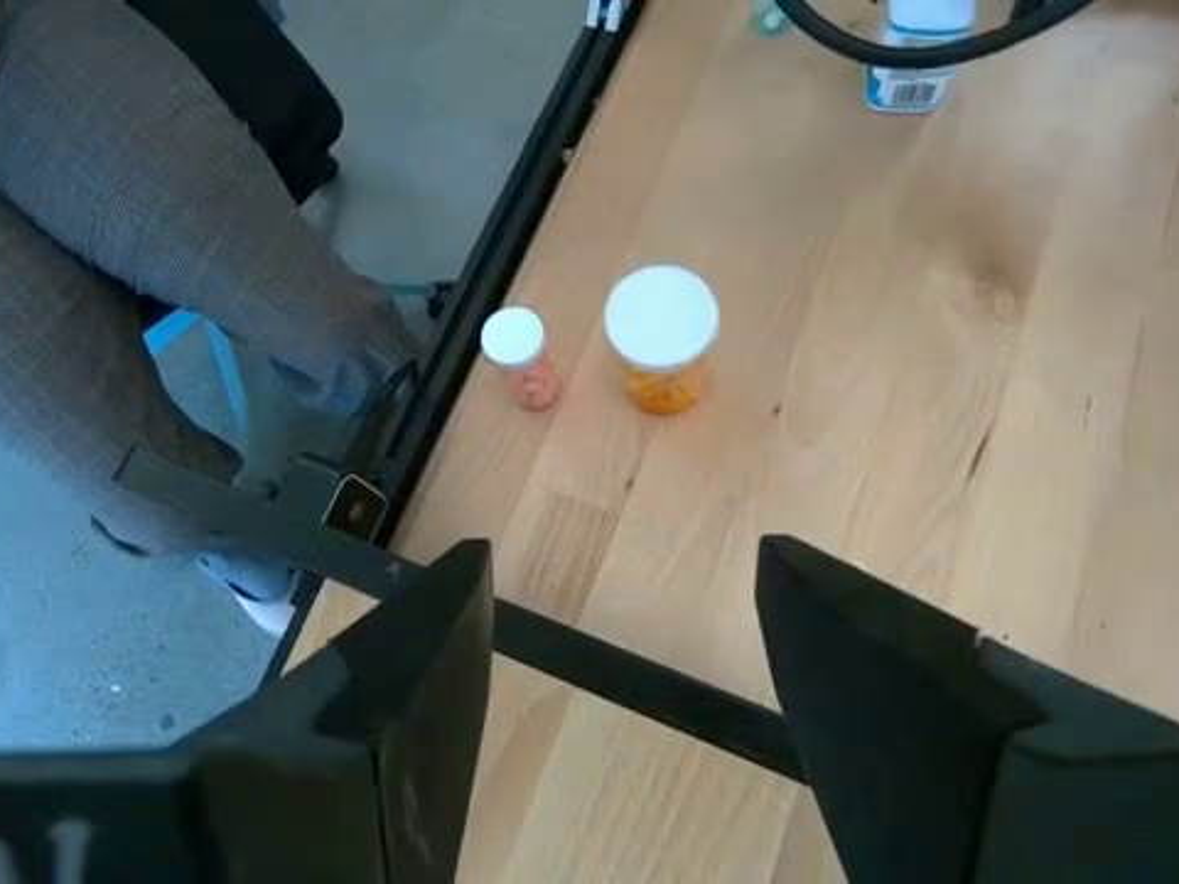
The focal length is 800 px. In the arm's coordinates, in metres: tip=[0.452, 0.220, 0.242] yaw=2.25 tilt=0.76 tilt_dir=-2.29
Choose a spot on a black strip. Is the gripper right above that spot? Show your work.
Black strip: at (588, 664)
Where the gripper would land: (686, 702)
Offset right in the picture ≈ -0.017 m
Offset up in the picture ≈ -0.005 m (measured in the arm's xy plane; from this camera angle, the point appears above the landing spot)
Picture right, in the arm's axes = (cos(yaw), sin(yaw)) = (cos(2.25), sin(2.25)) = (-0.628, 0.778)
Picture up, in the arm's axes = (-sin(yaw), cos(yaw)) = (-0.778, -0.628)
Move = offset right × picture right + offset up × picture up = -0.017 × (-0.628, 0.778) + (-0.005) × (-0.778, -0.628) = (0.015, -0.010) m
New position = tip + move = (0.452, 0.220) + (0.015, -0.010) = (0.467, 0.210) m
Length of the move = √(0.015² + (-0.010)²) = 0.018 m
Lined up (within 0.02 m)? 0.018 < 0.02, so yes
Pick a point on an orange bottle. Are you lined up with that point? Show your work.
Orange bottle: at (661, 332)
Where the gripper would land: (686, 702)
Offset right in the picture ≈ 0.000 m
Offset up in the picture ≈ 0.134 m
Picture right, in the arm's axes = (cos(yaw), sin(yaw)) = (cos(2.25), sin(2.25)) = (-0.628, 0.778)
Picture up, in the arm's axes = (-sin(yaw), cos(yaw)) = (-0.778, -0.628)
Move = offset right × picture right + offset up × picture up = 0.000 × (-0.628, 0.778) + 0.134 × (-0.778, -0.628) = (-0.104, -0.084) m
New position = tip + move = (0.452, 0.220) + (-0.104, -0.084) = (0.348, 0.136) m
Length of the move = √((-0.104)² + (-0.084)²) = 0.134 m
Lined up (within 0.02 m)? 0.134 ≥ 0.02, so no
